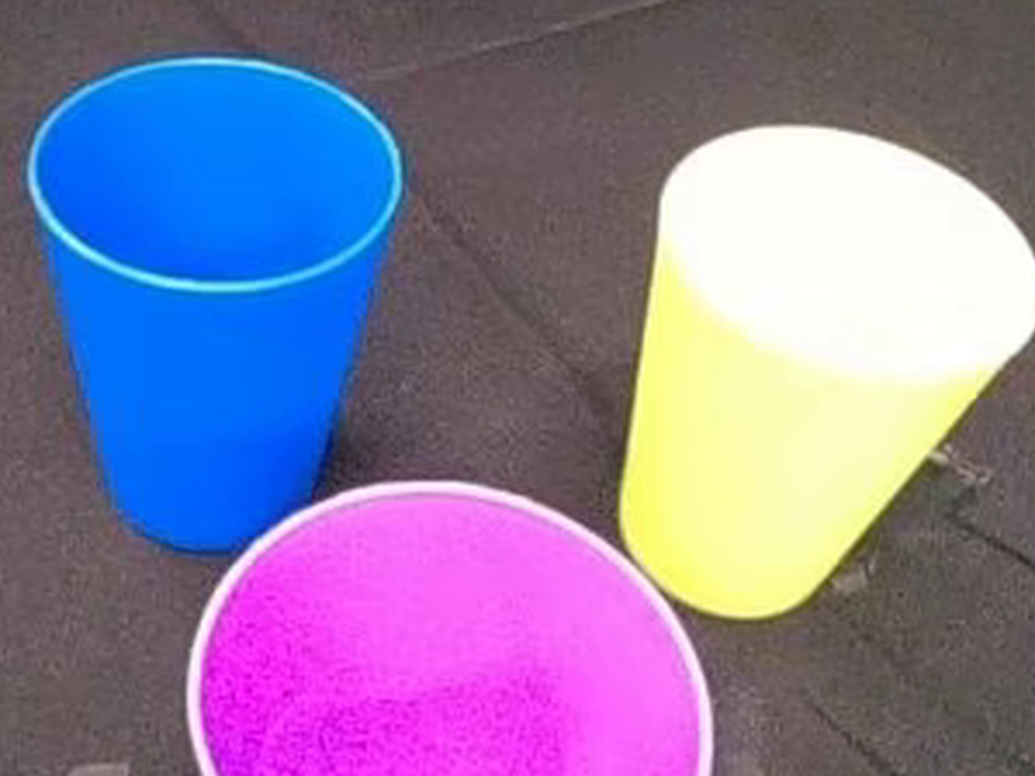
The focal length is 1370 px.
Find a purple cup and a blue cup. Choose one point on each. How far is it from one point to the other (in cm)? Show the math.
Purple cup: at (444, 698), depth ≈ 21.3 cm
Blue cup: at (216, 195), depth ≈ 27.1 cm
Offset in the image plane ≈ 9.4 cm
Depth offset = 27.1 − 21.3 = 5.8 cm
Straight-line distance = √(offset in the image plane² + depth offset²) = √(9.4² + 5.8²) = 11.0 cm
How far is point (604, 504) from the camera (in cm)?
29.5
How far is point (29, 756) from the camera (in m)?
0.244
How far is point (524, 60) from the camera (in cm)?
41.3
